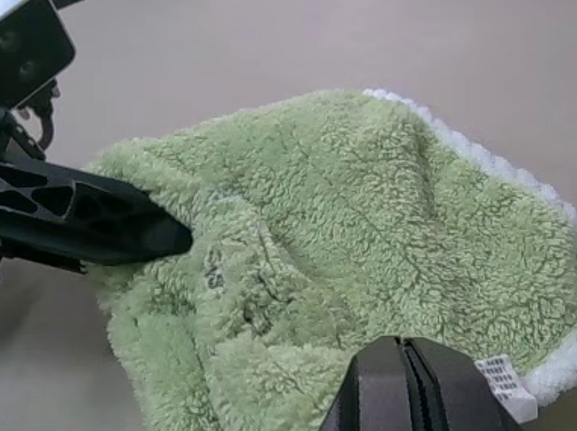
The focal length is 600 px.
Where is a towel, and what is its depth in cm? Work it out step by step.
Position in the image: (352, 224)
Opposite edges: (118, 358), (568, 204)
Size in pixels = √((568 - 118)² + (358 - 204)²) = 476 px
Actual size ≈ 13.7 cm
Depth = focal length · actual size / size in pixels = 600 · 13.7 / 476 = 17.3 cm
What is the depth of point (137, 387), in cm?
16.7
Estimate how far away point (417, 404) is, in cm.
7.4
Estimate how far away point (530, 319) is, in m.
0.155
